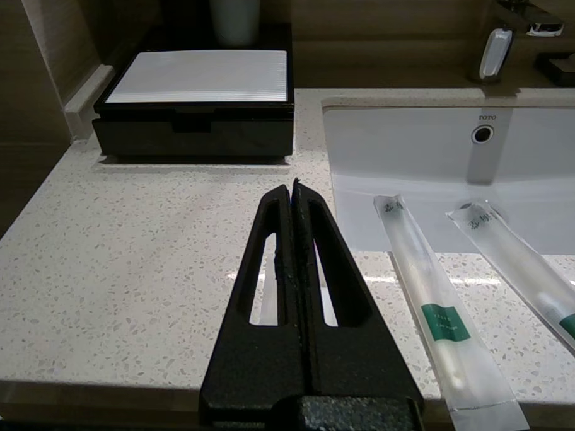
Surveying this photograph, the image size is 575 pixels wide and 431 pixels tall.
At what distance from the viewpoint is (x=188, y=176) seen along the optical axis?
0.44m

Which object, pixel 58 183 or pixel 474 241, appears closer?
pixel 474 241

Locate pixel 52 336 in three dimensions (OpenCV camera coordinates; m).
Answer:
(-0.176, 0.091, 0.292)

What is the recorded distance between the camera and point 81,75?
509mm

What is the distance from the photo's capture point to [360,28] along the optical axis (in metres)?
0.64

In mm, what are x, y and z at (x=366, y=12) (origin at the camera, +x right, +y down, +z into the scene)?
(117, -304, 627)

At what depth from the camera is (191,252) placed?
1.176 ft

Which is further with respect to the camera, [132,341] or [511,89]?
[511,89]

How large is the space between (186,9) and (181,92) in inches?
6.81

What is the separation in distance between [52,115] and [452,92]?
21.08 inches

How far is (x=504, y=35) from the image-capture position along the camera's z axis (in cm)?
57.4

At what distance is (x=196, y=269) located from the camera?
0.34 m

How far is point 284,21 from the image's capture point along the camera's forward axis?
636 mm

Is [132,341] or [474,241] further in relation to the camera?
[474,241]

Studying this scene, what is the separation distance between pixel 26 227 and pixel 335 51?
50.5 cm

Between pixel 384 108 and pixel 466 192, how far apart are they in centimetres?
19.0

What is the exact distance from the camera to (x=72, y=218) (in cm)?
38.8

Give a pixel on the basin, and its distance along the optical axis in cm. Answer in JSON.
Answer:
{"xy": [546, 176], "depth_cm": 66.3}
